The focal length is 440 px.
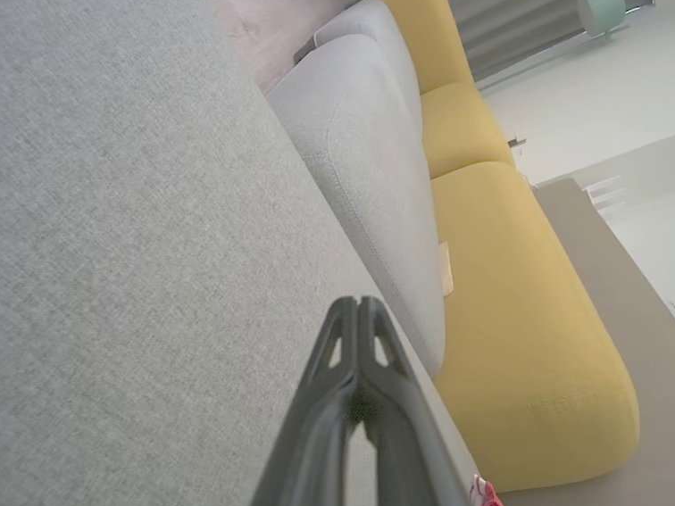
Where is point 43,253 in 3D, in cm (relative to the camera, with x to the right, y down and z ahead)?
(-10.3, 0.0, 15.6)

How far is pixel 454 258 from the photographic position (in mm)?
1269

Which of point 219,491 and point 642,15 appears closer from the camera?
point 219,491

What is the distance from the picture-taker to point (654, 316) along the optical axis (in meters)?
1.16

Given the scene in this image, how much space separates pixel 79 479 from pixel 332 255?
27.7 cm

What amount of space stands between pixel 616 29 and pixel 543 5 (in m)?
0.56

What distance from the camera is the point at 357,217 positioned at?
0.69 metres

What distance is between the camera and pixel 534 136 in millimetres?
2357

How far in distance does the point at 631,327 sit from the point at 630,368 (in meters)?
0.15

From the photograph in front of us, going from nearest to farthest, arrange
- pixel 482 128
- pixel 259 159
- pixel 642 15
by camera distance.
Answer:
1. pixel 259 159
2. pixel 482 128
3. pixel 642 15

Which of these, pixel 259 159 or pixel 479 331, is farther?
pixel 479 331

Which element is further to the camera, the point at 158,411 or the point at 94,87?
the point at 94,87

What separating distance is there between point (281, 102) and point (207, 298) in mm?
722

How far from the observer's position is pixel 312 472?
0.06 m

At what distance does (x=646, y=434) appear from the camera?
3.042 ft

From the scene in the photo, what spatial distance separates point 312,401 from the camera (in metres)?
0.07

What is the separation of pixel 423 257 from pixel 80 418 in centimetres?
80.3

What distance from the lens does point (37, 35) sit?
186 mm

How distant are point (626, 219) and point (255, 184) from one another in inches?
81.99

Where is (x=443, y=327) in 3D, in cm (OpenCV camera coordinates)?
(23.3, 16.5, 94.8)

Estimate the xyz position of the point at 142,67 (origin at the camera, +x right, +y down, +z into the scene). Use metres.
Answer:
(-0.105, -0.100, 0.242)

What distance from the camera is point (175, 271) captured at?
20.9cm

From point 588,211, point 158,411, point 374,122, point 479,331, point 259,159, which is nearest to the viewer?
point 158,411
